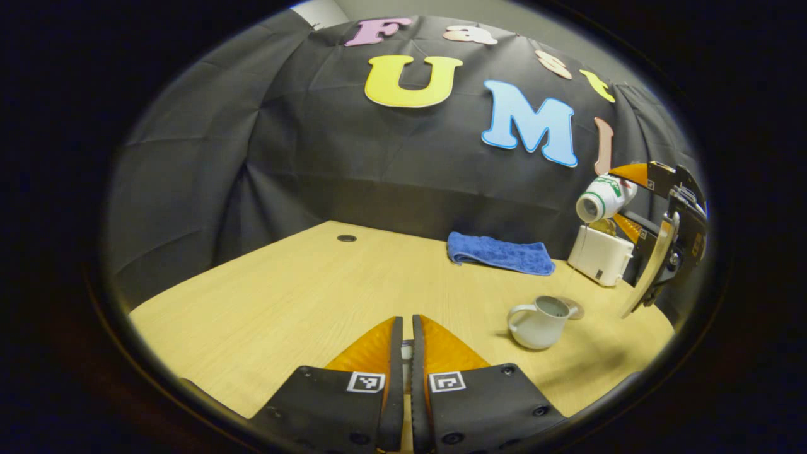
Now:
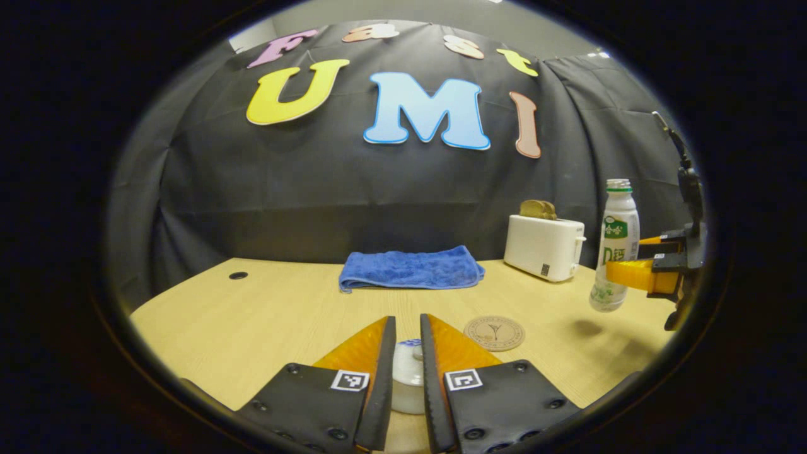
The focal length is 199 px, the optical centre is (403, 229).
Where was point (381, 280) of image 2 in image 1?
[485, 258]
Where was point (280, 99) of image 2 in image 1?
[400, 85]
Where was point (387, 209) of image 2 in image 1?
[491, 202]
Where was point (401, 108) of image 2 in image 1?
[512, 118]
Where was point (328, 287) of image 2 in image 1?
[439, 259]
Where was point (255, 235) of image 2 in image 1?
[363, 203]
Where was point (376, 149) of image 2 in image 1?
[489, 149]
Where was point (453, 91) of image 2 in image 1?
[552, 110]
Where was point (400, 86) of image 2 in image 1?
[510, 97]
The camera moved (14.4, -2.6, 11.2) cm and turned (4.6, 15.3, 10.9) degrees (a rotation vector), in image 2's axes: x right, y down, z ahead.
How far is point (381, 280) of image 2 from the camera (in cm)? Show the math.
In image 1: (485, 258)
Lens distortion: too large to triangulate
Estimated depth ~ 43.0 cm
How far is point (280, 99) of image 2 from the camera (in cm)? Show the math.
In image 1: (400, 85)
Lens distortion: too large to triangulate
Estimated depth ~ 42.3 cm
